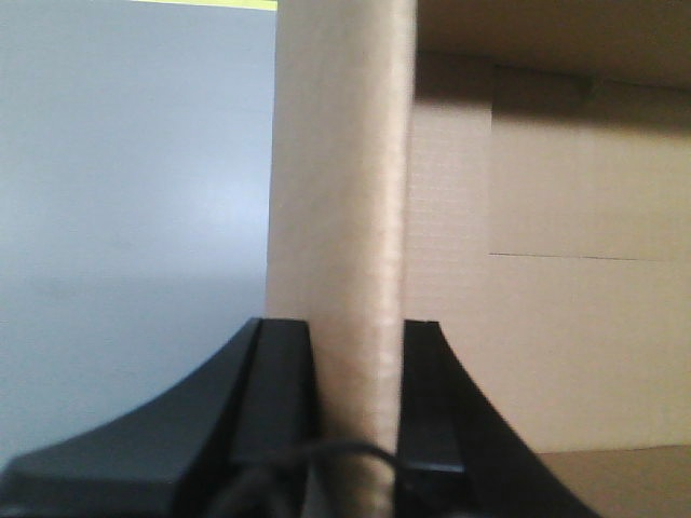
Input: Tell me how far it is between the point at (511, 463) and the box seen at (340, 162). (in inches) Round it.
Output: 2
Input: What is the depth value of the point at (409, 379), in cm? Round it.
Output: 9
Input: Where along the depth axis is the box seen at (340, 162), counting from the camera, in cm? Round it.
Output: 10
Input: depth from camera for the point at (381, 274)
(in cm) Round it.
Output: 8
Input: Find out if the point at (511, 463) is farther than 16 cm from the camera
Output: no
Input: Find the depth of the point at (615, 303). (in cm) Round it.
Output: 36
